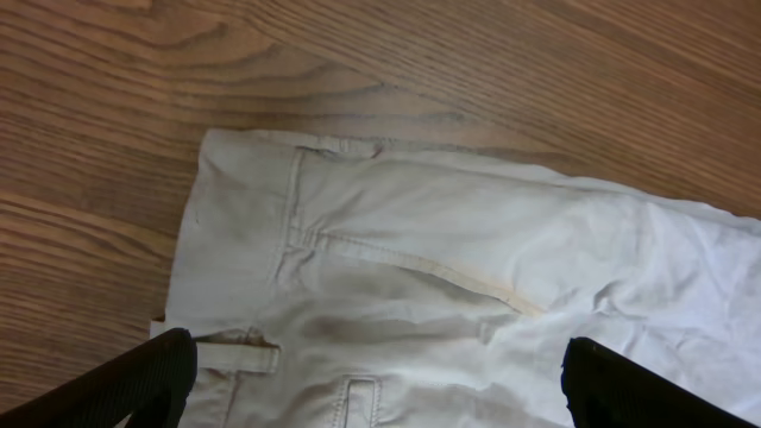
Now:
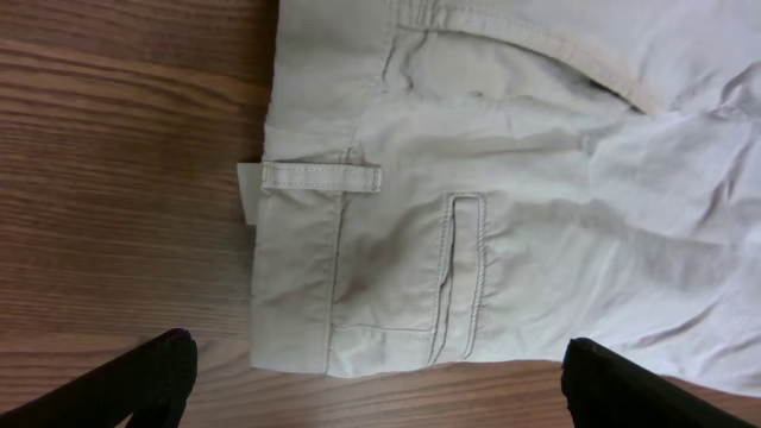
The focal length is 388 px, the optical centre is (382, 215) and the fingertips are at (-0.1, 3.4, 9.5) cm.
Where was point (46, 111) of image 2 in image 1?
out of view
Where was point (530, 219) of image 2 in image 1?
[425, 406]
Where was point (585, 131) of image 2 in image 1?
[484, 318]
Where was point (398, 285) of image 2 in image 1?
out of view
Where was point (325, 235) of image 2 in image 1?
[212, 414]
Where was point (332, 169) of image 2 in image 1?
[229, 348]
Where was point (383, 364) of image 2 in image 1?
out of view
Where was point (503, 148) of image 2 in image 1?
[402, 332]
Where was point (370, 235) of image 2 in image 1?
[260, 416]
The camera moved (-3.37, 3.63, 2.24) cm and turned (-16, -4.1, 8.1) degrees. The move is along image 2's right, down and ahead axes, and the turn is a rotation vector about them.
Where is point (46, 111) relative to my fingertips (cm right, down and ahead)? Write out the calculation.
Same point in image 1: out of view, so can't triangulate
Depth ≈ 18.8 cm
Right of the camera ≈ -16.5 cm
Down from the camera ≈ -5.1 cm
Offset = (right, down, depth) − fingertips = (-16.5, -5.1, 18.8) − (-0.1, 3.4, 9.5) = (-16.4, -8.5, 9.3) cm
Between the fingers? no
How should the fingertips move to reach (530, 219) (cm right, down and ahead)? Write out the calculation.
Same point in image 1: (425, 406)
Lens distortion: small
Corrected for the turn = (425, 406) rotated by (16, 4.1, -8.1) degrees = (466, 278)
Parallax in x = 466 − 530 = -64 px
Pixels from centre = 466 − 382 = 84 px
Depth = (focal length × move right − pixels from centre × move ahead) ÷ parallax = (388 × (-3.37) − 84 × 2.24) ÷ (-64) = (-1307.56 − 188.16) ÷ (-64) = -1495.72 ÷ (-64) = 23.4 cm
Right of the camera = (x − centre x) × depth ÷ focal length = (530 − 382) × 23.4 ÷ 388 = 8.9 cm
Down from the camera = (y − centre y) × depth ÷ focal length = (219 − 215) × 23.4 ÷ 388 = 0.2 cm
Offset = (right, down, depth) − fingertips = (8.9, 0.2, 23.4) − (-0.1, 3.4, 9.5) = (9.0, -3.2, 13.9) cm
Between the fingers? no
